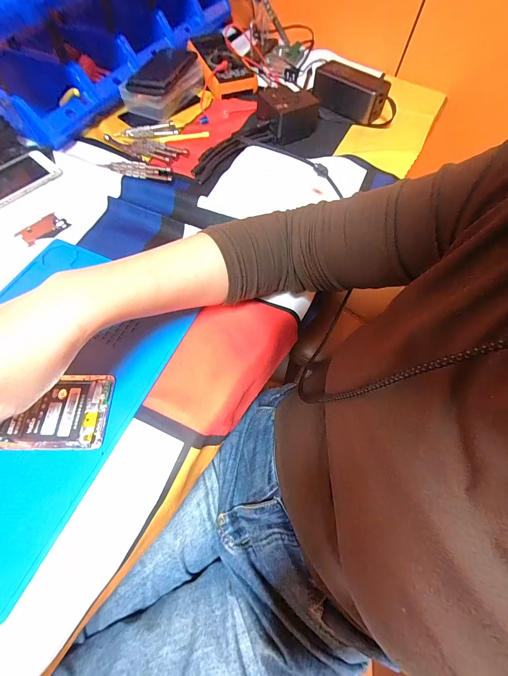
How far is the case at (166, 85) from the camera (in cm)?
49.4
